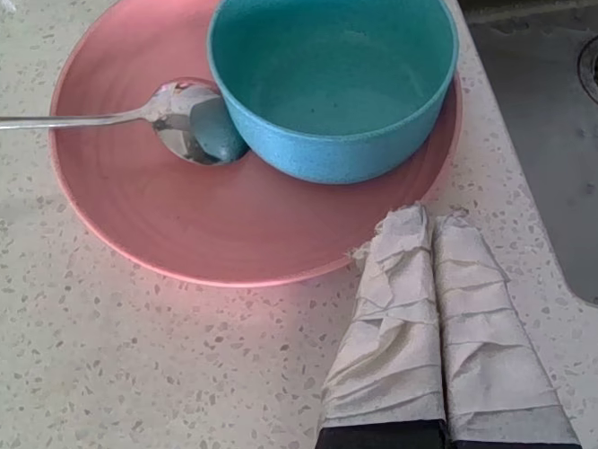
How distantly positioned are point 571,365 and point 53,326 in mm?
243

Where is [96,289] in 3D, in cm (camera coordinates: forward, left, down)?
(29.4, 9.7, 3.2)

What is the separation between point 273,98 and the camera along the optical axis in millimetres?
283

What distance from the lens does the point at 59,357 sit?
280 mm

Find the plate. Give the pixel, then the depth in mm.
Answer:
(196,219), 274 mm

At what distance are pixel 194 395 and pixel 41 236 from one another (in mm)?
118

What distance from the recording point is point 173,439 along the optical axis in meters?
0.26

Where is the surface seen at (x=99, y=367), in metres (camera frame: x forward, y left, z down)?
(0.276, 0.090, 0.066)

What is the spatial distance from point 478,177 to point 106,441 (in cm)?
22.0

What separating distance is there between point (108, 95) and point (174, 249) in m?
0.09

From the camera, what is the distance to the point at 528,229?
0.29 metres

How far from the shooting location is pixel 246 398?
0.26 m

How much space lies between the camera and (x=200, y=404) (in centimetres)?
26.2

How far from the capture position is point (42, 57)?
367 millimetres

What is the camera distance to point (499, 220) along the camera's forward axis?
0.29 meters
